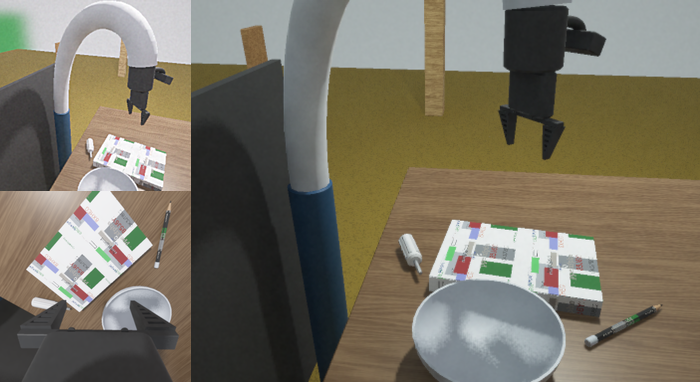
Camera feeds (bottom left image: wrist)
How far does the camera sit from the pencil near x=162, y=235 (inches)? 12 in
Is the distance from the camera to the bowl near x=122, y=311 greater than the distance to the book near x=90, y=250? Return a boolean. true
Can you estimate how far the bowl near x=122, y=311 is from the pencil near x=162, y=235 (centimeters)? 22 cm
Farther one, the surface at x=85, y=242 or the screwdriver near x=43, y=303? the screwdriver near x=43, y=303
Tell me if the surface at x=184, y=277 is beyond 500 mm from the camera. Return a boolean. false
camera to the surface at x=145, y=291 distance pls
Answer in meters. 0.34 m
